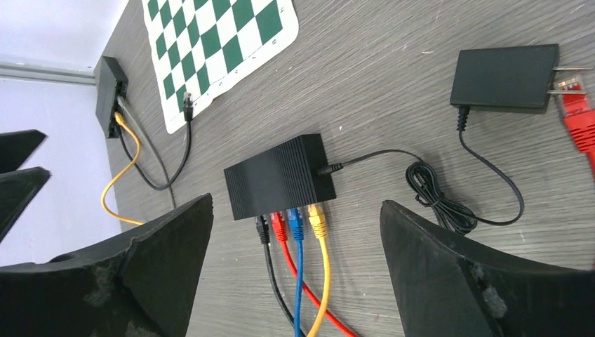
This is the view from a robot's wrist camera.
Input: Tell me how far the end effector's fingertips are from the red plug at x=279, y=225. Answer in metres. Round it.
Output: 0.19 metres.
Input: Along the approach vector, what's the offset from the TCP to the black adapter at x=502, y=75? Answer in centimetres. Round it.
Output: 7 centimetres.
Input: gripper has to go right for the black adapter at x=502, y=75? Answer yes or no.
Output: Yes.
